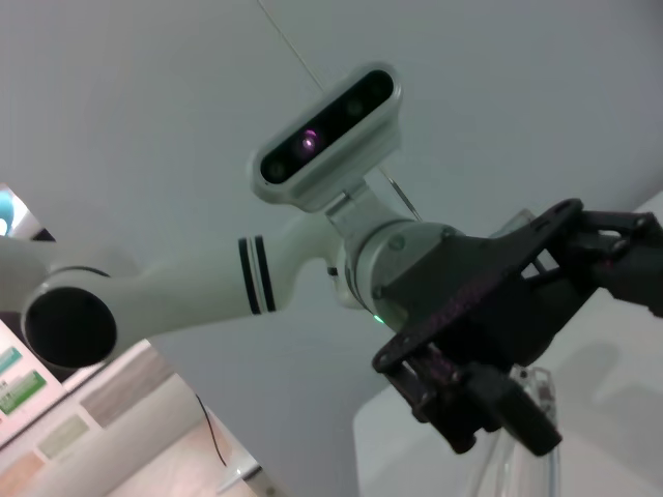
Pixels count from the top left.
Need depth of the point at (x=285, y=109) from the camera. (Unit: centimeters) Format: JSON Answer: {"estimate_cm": 77.0}
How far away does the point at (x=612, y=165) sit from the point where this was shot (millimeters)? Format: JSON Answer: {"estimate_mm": 811}
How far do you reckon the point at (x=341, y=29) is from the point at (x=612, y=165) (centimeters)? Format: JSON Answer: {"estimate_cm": 38.5}
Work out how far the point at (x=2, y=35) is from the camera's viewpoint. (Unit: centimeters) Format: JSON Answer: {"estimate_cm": 72.3}
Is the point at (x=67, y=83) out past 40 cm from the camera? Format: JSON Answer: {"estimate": true}
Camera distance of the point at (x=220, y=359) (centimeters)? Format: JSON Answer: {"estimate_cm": 83.9}
